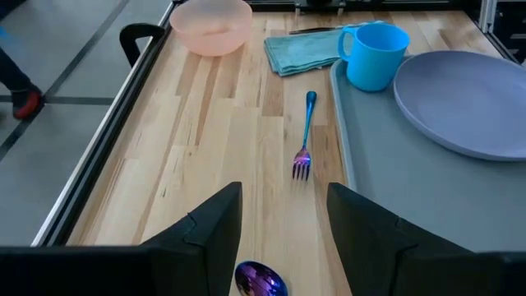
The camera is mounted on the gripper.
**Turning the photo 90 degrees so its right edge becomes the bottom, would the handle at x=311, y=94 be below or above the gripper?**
below

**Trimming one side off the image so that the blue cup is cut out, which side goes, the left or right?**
right

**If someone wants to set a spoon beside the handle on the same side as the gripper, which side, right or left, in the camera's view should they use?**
left

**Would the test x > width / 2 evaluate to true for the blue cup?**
yes

